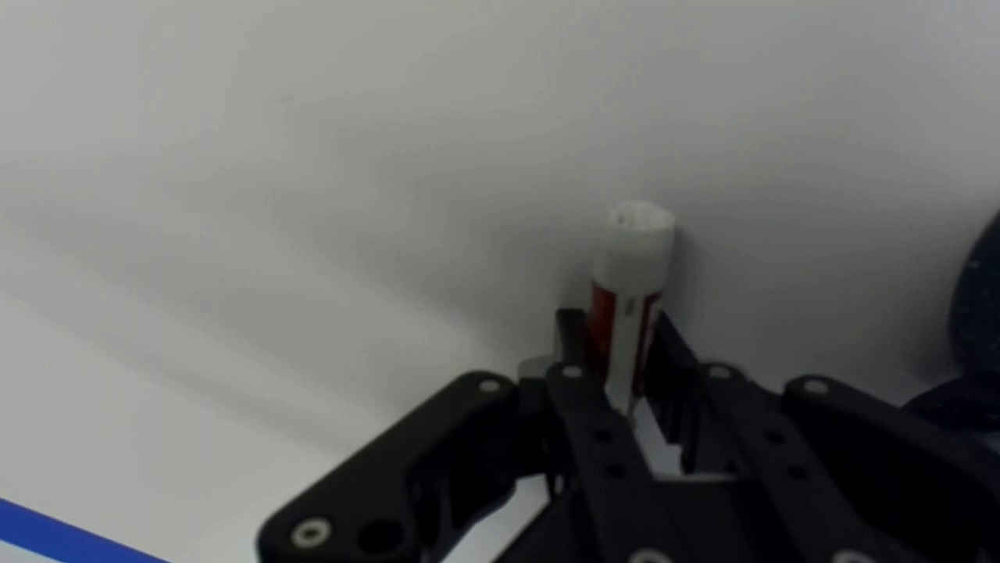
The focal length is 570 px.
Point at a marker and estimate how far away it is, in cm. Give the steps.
Pixel: (641, 224)
Endpoints: (592, 299), (657, 313)
Span in the image = √((657 - 592)² + (313 - 299)²) = 66 px
Real span ≈ 1.6 cm
Depth = focal length · real span / span in the image = 570 · 1.6 / 66 = 13.8 cm
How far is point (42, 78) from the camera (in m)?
0.140
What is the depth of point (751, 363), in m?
0.169
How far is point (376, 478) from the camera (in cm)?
9.3
